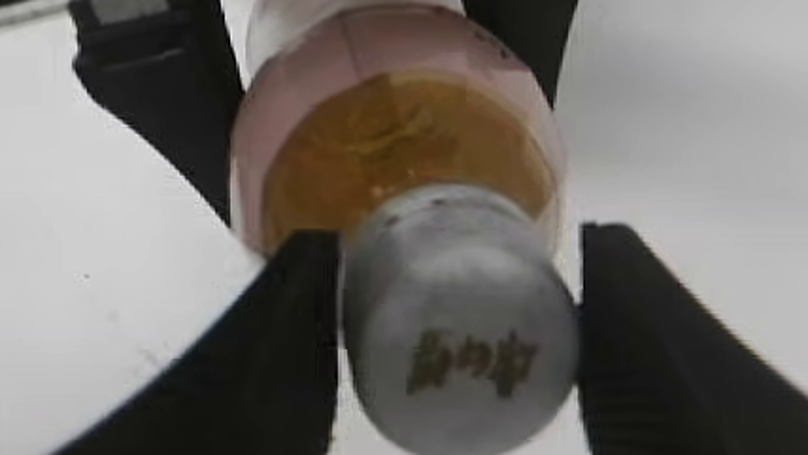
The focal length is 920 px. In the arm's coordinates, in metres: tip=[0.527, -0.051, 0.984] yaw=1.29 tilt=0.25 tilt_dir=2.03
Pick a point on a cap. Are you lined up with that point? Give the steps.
Cap: pixel (461, 327)
Spot straight below the gripper: (461, 297)
Error right in the picture: about -0.003 m
Error up in the picture: about 0.002 m
Picture right, in the arm's axes = (cos(yaw), sin(yaw)) = (cos(1.29), sin(1.29)) = (0.277, 0.961)
Picture up, in the arm's axes = (-sin(yaw), cos(yaw)) = (-0.961, 0.277)
Move = error right * picture right + error up * picture up = -0.003 * (0.277, 0.961) + 0.002 * (-0.961, 0.277) = (-0.003, -0.002) m
New position = tip + move = (0.527, -0.051) + (-0.003, -0.002) = (0.524, -0.053) m
Length of the move = sqrt((-0.003)^2 + (-0.002)^2) = 0.004 m
Lined up (within 0.02 m)? 0.004 < 0.02, so yes
